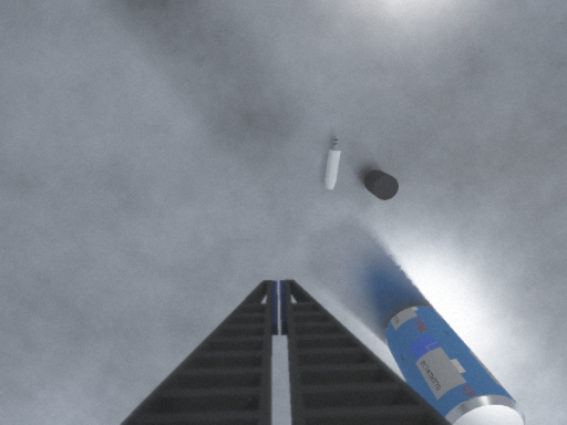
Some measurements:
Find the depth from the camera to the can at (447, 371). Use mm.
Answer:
~264 millimeters
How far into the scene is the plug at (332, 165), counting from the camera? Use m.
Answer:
~0.290 meters
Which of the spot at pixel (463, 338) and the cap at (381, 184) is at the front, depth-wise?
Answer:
the cap at (381, 184)
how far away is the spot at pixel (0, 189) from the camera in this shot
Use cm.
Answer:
~29.1 centimeters
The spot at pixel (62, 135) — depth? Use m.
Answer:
~0.281 meters
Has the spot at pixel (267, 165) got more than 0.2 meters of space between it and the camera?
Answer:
yes
